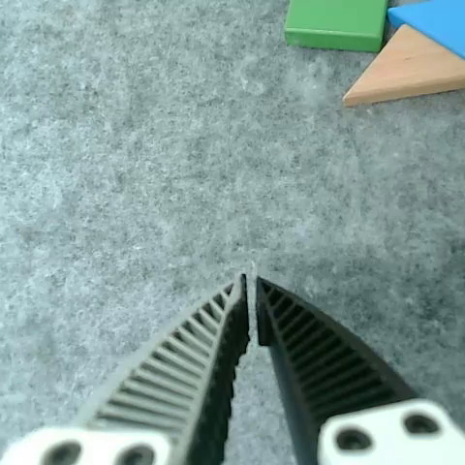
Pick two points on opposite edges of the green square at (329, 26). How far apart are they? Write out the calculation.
Actual size ≈ 2.2 cm
Opposite edges: (285, 26), (385, 26)
Apparent size = 385 - 285 = 100 px
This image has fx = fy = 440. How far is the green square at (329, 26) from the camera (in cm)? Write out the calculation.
Depth = focal length × actual size / apparent size = 440 × 2.2 / 100 = 9.7 cm
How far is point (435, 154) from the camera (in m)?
0.09
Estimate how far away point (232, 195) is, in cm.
9.7
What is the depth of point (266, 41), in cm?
10.2
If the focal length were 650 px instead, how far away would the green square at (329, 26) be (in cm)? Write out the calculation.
Depth = focal length × actual size / apparent size = 650 × 2.2 / 100 = 14.3 cm
